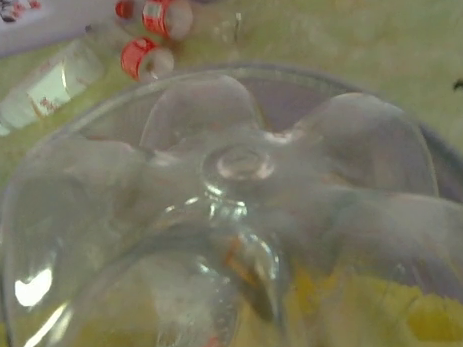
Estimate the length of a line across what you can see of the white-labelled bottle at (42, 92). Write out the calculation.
Real size ≈ 6.6 cm
Endpoints: (29, 74), (56, 109)
Apparent size = √((56 - 29)² + (109 - 74)²) = 44 px
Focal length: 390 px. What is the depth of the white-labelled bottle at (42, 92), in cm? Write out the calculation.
Distance = focal length · real size / apparent size = 390 · 6.6 / 44 = 58.5 cm
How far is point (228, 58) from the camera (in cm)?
56.4
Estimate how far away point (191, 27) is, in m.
0.60
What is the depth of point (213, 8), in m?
0.62
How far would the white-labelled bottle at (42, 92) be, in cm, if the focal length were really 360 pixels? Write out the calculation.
Distance = focal length · real size / apparent size = 360 · 6.6 / 44 = 54.0 cm
